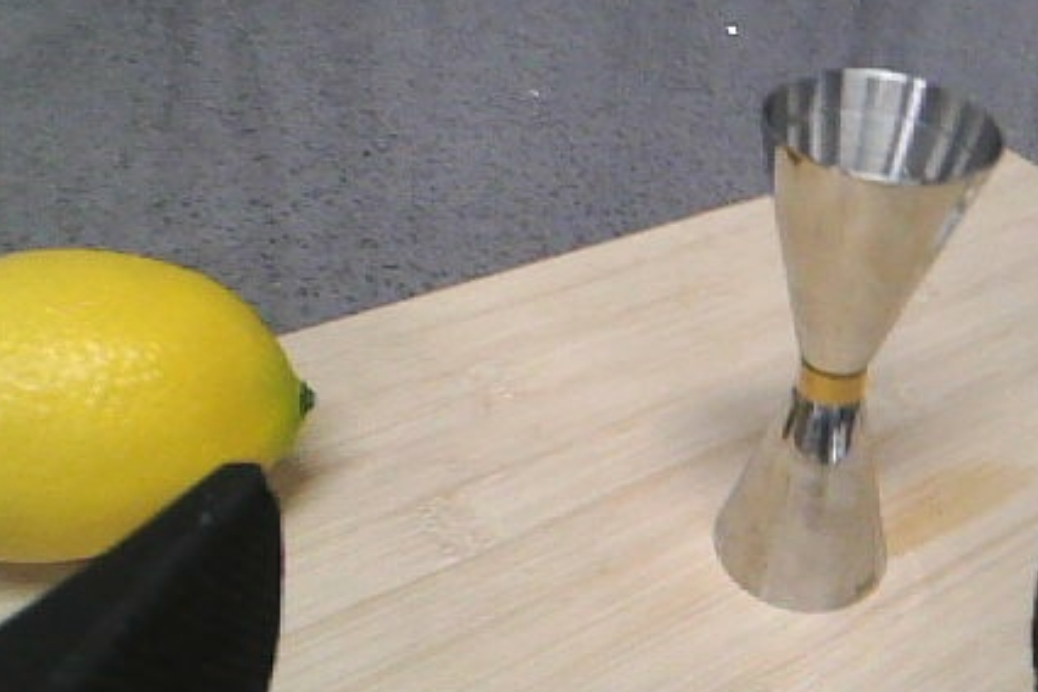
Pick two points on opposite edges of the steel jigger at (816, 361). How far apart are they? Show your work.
True size ≈ 12.3 cm
Opposite edges: (752, 593), (897, 75)
Size in pixels = √((897 - 752)² + (593 - 75)²) = 538 px
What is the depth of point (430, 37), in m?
0.569
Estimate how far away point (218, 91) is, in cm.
50.5
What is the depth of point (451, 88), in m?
0.526
